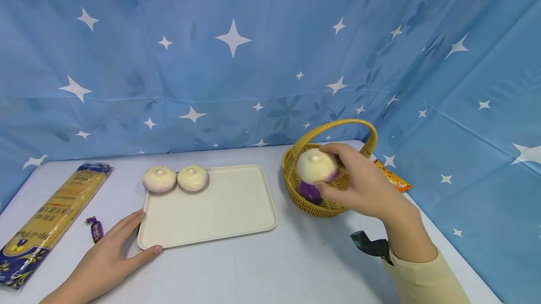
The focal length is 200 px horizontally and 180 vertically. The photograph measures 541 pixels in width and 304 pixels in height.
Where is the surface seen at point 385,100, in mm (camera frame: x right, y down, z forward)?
(345, -173, 614)

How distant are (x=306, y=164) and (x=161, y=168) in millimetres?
358

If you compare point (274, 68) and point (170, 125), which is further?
point (170, 125)

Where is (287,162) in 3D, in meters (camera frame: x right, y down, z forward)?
(0.041, 0.028, 0.480)

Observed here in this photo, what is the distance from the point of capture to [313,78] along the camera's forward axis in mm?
498

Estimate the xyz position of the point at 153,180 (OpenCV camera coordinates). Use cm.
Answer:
(-27.5, 7.5, 46.8)

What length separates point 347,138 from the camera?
743mm

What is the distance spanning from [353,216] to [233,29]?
0.54m

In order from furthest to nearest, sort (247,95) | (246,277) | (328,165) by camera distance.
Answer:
(247,95)
(246,277)
(328,165)

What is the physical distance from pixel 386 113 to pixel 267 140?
1.377 feet

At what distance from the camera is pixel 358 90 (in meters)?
0.58

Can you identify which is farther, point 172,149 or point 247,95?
point 172,149

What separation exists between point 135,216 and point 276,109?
43.2 cm

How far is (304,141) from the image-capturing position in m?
0.41

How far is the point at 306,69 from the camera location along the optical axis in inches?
18.44

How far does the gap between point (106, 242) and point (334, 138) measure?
0.69 meters

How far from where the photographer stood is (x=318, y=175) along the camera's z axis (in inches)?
13.82

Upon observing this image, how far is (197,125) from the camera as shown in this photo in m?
0.51

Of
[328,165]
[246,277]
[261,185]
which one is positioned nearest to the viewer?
[328,165]

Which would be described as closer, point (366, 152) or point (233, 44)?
point (233, 44)

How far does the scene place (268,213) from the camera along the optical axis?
0.49m

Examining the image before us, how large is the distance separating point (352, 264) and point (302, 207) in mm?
162

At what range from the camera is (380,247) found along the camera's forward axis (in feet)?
1.15
